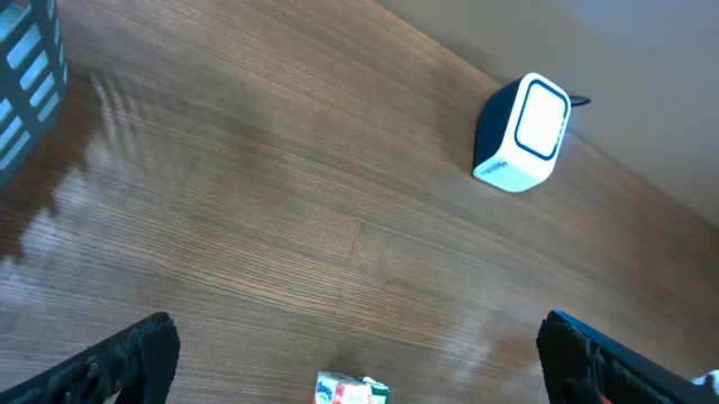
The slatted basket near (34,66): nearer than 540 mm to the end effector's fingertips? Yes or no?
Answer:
yes
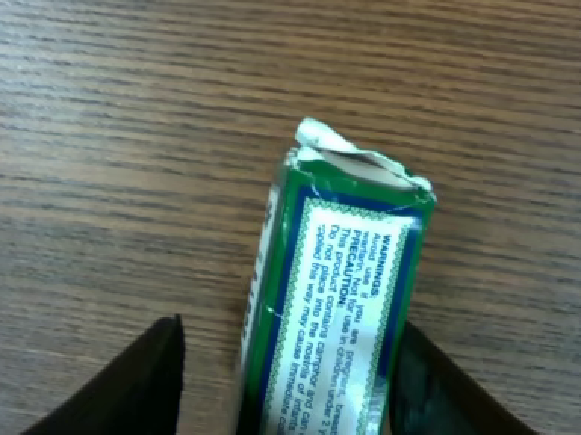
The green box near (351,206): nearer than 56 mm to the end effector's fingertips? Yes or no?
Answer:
yes
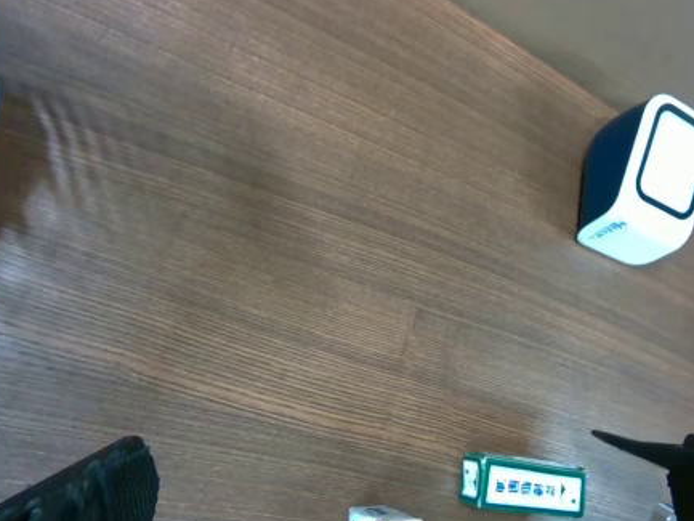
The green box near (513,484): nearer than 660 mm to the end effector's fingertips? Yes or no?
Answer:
yes
